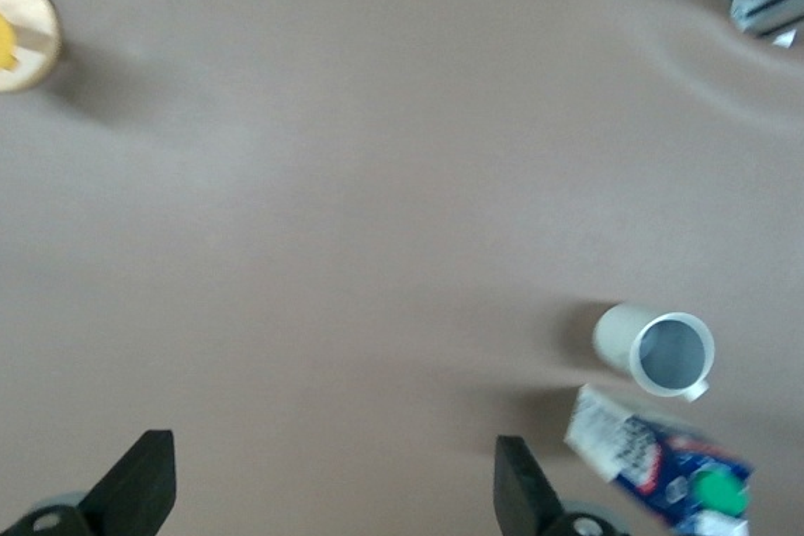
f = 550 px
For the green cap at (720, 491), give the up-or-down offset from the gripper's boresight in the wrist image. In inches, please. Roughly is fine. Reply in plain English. The TCP, moving up or down in the tool frame to center on the green cap at (720, 491), needs to go 6in down.
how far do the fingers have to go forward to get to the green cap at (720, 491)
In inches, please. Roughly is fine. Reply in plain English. Moving straight along its axis, the tool tip reaches the level of the green cap at (720, 491) after 11in.
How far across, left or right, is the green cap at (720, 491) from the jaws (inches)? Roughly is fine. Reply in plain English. The left/right displacement of the green cap at (720, 491) relative to the tool tip is 12in to the right.
